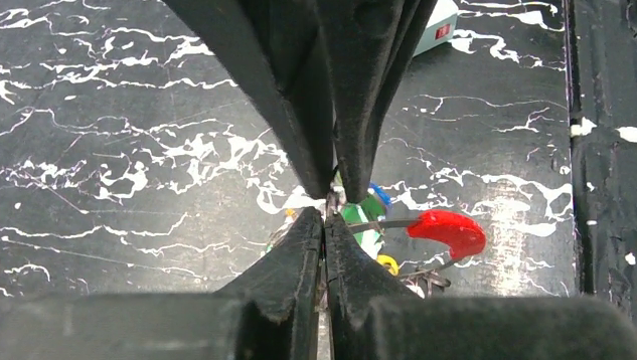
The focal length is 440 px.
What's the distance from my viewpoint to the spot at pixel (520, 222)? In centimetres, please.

Maybe 28.4cm.

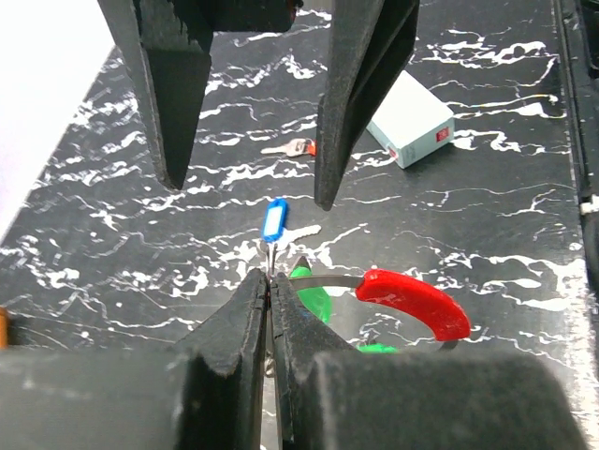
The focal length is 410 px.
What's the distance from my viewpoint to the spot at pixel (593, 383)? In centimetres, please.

Maybe 25.3cm.

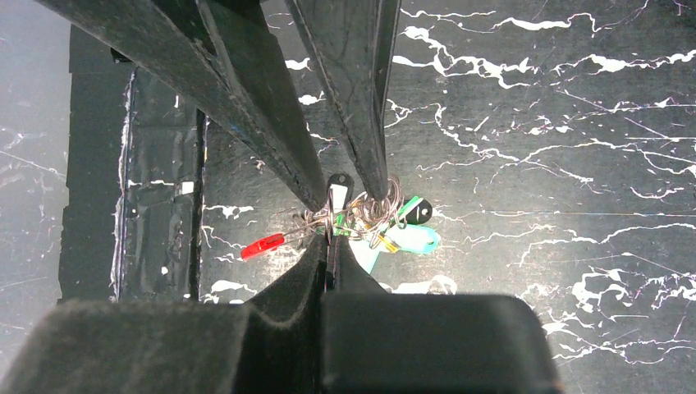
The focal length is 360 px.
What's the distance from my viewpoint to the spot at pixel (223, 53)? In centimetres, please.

Maybe 8.4cm.

